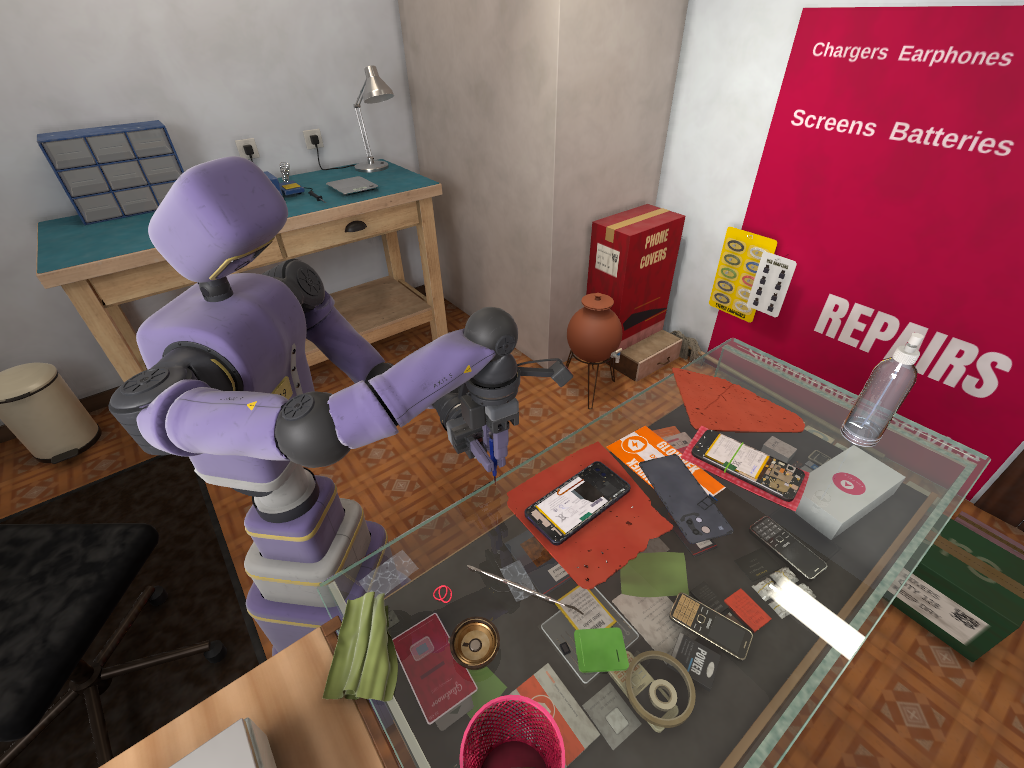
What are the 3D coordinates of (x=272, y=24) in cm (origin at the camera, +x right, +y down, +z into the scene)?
(-103.3, -155.1, 208.6)

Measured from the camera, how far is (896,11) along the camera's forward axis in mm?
1483

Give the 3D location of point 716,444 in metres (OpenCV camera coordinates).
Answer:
(0.349, 0.103, 0.826)

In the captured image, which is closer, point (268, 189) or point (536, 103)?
point (268, 189)

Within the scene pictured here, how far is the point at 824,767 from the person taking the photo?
1.22 meters

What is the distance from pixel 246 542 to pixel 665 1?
2592 mm

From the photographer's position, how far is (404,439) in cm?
217.1

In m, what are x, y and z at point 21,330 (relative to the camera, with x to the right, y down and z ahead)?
(-2.094, -0.228, 2.064)

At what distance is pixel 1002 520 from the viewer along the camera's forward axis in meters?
1.78

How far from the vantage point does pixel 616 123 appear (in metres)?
2.02

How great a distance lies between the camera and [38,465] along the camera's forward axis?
6.849 feet

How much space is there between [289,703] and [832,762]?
140.2 cm

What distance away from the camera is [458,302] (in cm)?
307.1

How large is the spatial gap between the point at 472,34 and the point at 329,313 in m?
1.74

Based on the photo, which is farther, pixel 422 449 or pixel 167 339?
pixel 422 449

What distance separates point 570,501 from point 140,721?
1.46 m

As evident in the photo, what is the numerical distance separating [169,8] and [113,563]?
2.05m

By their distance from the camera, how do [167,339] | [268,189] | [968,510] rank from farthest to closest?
[968,510] > [167,339] > [268,189]

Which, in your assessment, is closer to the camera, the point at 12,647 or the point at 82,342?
the point at 12,647

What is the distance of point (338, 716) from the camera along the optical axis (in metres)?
0.53

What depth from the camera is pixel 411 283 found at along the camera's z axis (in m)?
3.14

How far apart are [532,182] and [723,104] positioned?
84.1 cm

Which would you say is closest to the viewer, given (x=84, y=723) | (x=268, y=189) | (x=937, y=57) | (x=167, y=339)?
(x=268, y=189)
